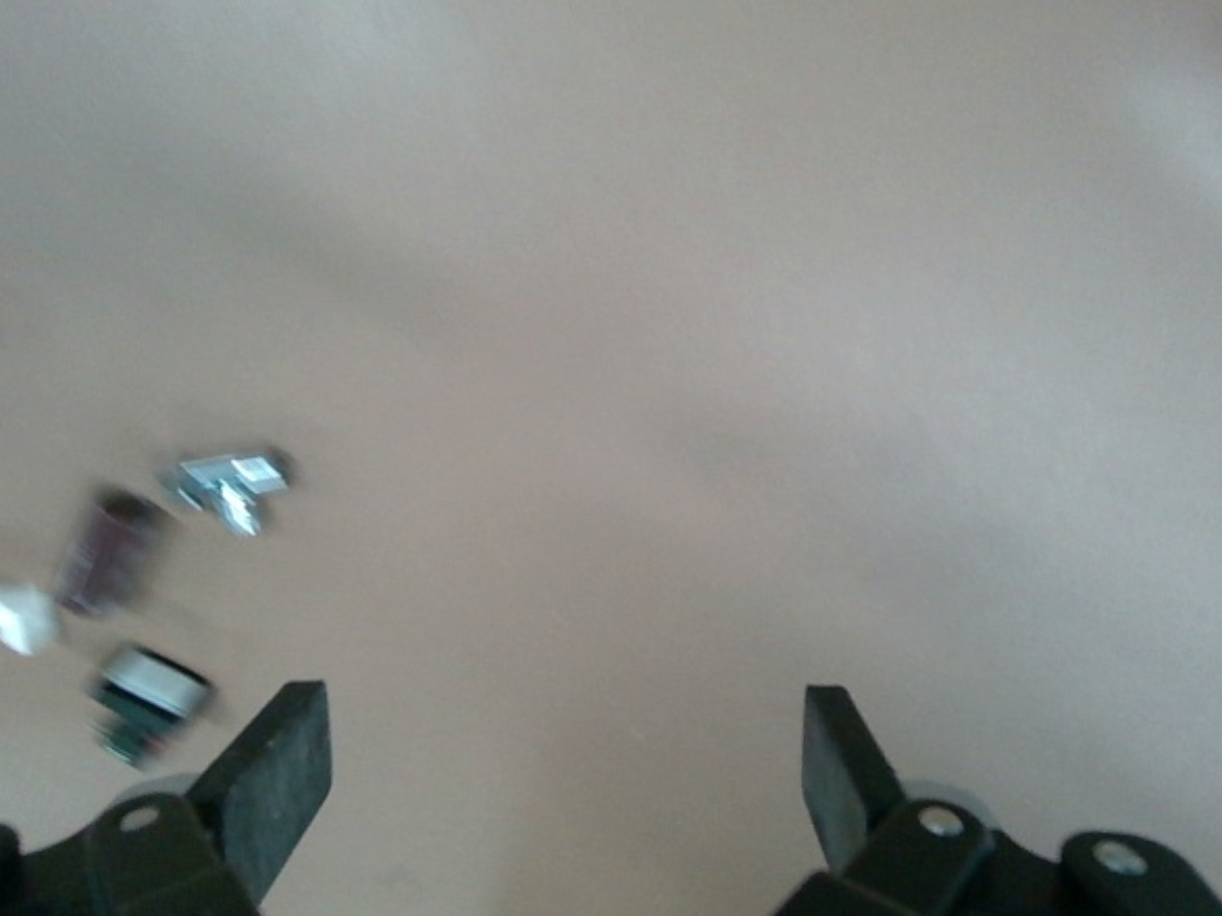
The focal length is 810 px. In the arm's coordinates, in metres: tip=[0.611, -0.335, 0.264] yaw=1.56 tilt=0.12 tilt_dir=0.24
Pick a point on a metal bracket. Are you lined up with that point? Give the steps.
Metal bracket: pixel (225, 490)
Where the gripper would land: (581, 444)
Error right in the picture ≈ -0.181 m
Error up in the picture ≈ -0.016 m
Picture right, in the arm's axes = (cos(yaw), sin(yaw)) = (cos(1.56), sin(1.56)) = (0.011, 1.000)
Picture up, in the arm's axes = (-sin(yaw), cos(yaw)) = (-1.000, 0.011)
Move = error right · picture right + error up · picture up = -0.181 · (0.011, 1.000) + (-0.016) · (-1.000, 0.011) = (0.014, -0.181) m
Goal = tip + move = (0.611, -0.335) + (0.014, -0.181) = (0.625, -0.516) m
Distance to move = √(0.014² + (-0.181)²) = 0.182 m
Lined up (within 0.02 m)? 0.182 ≥ 0.02, so no
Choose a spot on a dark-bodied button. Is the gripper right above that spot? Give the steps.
Dark-bodied button: pixel (148, 690)
Where the gripper would land: (581, 444)
Error right in the picture ≈ -0.234 m
Error up in the picture ≈ -0.125 m
Picture right, in the arm's axes = (cos(yaw), sin(yaw)) = (cos(1.56), sin(1.56)) = (0.011, 1.000)
Picture up, in the arm's axes = (-sin(yaw), cos(yaw)) = (-1.000, 0.011)
Move = error right · picture right + error up · picture up = -0.234 · (0.011, 1.000) + (-0.125) · (-1.000, 0.011) = (0.122, -0.235) m
Goal = tip + move = (0.611, -0.335) + (0.122, -0.235) = (0.733, -0.570) m
Distance to move = √(0.122² + (-0.235)²) = 0.265 m
Lined up (within 0.02 m)? 0.265 ≥ 0.02, so no
